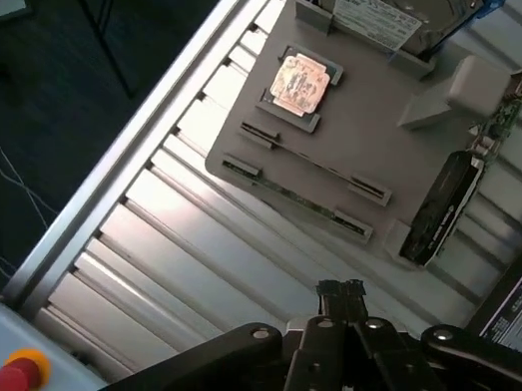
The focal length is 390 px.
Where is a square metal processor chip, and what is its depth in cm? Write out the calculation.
Position in the image: (297, 89)
Endpoints: (287, 109), (312, 59)
Size in pixels = sqrt((312 - 287)**2 + (109 - 59)**2) = 56 px
Actual size ~ 4.9 cm
Depth = focal length * actual size / size in pixels = 390 * 4.9 / 56 = 34.1 cm
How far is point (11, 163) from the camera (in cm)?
119.1
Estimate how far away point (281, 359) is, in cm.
9.6
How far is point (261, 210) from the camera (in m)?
0.361
